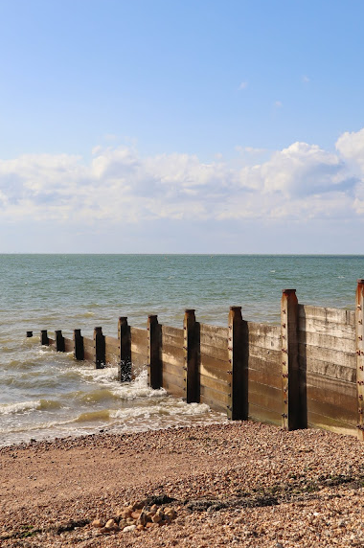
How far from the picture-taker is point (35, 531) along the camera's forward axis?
21.7 ft

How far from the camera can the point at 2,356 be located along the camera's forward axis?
21.1m

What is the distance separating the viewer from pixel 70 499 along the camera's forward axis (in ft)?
25.4

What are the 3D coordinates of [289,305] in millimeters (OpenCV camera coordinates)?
(2030, 589, 10039)

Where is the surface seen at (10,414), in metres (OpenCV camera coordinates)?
(-4.46, 3.64, 13.95)

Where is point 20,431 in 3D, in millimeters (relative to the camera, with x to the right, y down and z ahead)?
(-3754, 3669, 12523)

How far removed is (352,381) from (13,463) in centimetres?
636

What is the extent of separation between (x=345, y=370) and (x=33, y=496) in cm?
547

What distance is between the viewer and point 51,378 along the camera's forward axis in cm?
1759

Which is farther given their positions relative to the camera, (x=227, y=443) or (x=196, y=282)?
(x=196, y=282)

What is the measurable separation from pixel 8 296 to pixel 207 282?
93.7 feet

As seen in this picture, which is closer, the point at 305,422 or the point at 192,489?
the point at 192,489

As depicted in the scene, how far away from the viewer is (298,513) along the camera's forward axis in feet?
18.6

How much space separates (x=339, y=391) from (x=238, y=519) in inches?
167

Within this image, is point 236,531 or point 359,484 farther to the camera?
point 359,484

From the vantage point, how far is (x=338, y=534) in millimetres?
5005

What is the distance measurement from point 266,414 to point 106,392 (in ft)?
19.9

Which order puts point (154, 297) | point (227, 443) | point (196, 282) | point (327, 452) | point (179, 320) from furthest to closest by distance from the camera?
point (196, 282) > point (154, 297) > point (179, 320) > point (227, 443) > point (327, 452)

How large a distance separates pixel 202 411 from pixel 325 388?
4.11 m

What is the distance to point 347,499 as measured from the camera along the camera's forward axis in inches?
236

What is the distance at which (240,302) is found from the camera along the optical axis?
39450 millimetres

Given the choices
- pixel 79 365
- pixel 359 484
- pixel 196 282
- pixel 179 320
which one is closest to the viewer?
pixel 359 484

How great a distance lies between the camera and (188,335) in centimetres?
1334
